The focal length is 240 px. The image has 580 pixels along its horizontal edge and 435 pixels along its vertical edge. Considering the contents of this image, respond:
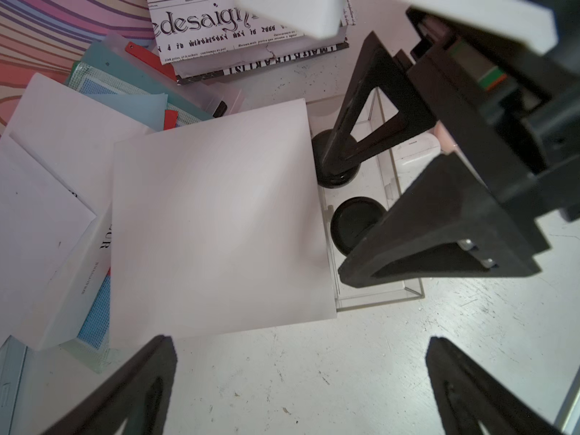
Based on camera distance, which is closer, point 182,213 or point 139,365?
point 139,365

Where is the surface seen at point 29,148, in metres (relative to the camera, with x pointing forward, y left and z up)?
(0.318, 0.308, 0.078)

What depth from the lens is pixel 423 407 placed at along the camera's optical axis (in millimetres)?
258

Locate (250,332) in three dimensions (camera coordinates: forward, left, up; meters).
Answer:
(0.311, 0.048, -0.134)

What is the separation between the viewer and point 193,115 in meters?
0.338

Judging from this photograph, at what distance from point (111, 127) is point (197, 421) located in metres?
0.343

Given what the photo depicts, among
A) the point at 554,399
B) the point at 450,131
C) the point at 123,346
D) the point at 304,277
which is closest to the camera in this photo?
the point at 450,131

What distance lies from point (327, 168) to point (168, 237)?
133 mm

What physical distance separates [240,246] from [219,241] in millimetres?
17

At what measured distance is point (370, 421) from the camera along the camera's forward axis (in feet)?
0.878

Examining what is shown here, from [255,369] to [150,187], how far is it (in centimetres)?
22.9

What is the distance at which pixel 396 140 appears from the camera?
6.61 inches

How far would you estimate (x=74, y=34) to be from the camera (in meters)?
0.372

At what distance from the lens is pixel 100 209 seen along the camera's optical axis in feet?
0.967

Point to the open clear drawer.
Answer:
(376, 296)

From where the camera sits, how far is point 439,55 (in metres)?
0.097

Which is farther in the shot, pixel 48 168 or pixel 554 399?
pixel 48 168

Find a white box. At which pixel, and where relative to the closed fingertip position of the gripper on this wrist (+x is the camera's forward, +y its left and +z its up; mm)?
[218, 211], offset (95, 62, 54)

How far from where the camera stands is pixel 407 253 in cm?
10.4
